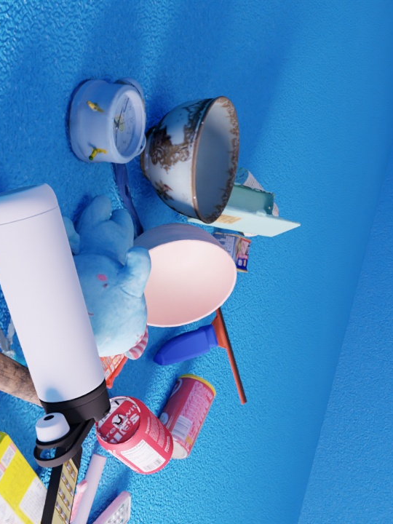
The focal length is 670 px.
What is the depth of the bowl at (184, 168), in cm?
85.5
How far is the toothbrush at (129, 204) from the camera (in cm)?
81.9
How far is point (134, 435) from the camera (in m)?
0.855
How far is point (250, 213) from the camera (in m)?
0.976
